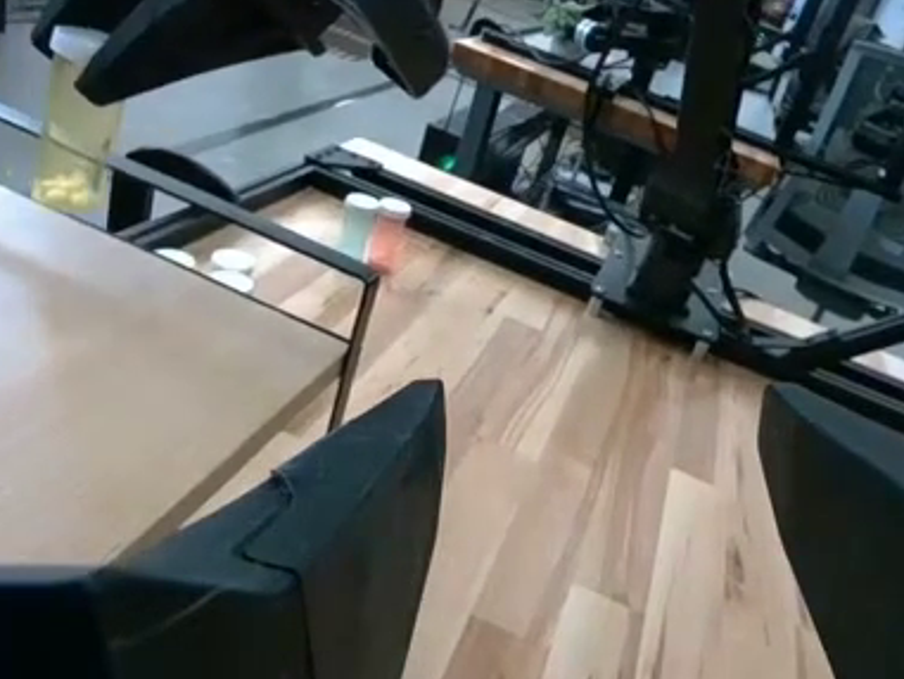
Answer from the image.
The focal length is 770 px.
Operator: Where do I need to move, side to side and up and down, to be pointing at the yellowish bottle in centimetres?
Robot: 17.6 cm to the left and 1.6 cm up
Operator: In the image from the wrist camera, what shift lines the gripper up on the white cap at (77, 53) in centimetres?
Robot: 17.7 cm to the left and 4.1 cm up
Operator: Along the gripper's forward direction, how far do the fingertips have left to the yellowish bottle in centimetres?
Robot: 17.6 cm
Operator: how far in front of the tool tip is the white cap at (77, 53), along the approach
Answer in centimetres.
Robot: 18.4 cm
